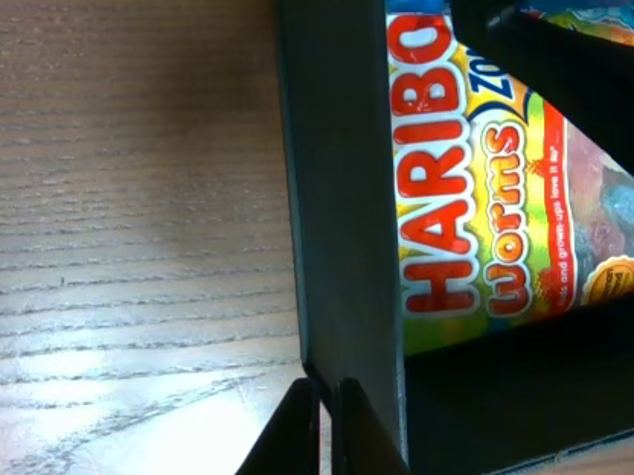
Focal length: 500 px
The Haribo packet located at x=486, y=215 is at a depth of 6.5 inches.
Between the spot at x=451, y=439 and the spot at x=177, y=116, the more distant from the lens is the spot at x=177, y=116.
Between the spot at x=544, y=186 and the spot at x=17, y=49, the one lying at greater depth is the spot at x=544, y=186.
As the crow flies, the spot at x=177, y=116 to the Haribo packet located at x=486, y=215 is 4.2 inches.
